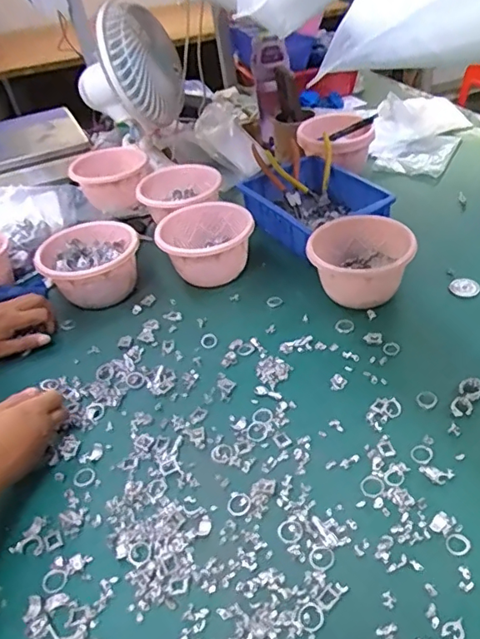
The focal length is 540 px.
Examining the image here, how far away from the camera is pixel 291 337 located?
739 millimetres

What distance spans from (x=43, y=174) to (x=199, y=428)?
2.284 ft

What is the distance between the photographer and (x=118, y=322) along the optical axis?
81.7 centimetres

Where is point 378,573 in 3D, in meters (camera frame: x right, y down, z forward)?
(0.126, 0.232, 0.470)

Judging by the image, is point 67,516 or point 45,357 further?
point 45,357

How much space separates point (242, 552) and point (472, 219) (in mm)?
686

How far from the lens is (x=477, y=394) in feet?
1.981

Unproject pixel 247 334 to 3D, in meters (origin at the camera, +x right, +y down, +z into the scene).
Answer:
(0.011, 0.022, 0.746)

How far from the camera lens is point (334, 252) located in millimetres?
796

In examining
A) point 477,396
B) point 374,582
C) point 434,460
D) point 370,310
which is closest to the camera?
point 374,582

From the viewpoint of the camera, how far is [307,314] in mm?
774

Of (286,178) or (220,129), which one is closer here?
(286,178)

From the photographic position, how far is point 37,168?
1.090 metres

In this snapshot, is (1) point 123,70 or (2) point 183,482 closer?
(2) point 183,482

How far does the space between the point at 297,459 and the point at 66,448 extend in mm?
270

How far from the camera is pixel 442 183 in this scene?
3.295 ft

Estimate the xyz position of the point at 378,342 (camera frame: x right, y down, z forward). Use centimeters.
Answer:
(18.5, 3.1, 70.0)

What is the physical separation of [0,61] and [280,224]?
1350mm

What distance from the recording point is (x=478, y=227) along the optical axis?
88.1 centimetres

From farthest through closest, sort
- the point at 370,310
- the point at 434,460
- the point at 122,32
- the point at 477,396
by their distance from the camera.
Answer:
the point at 122,32, the point at 370,310, the point at 477,396, the point at 434,460

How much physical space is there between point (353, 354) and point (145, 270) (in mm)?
393

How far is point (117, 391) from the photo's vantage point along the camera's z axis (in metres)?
0.701

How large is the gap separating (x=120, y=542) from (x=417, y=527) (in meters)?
0.290
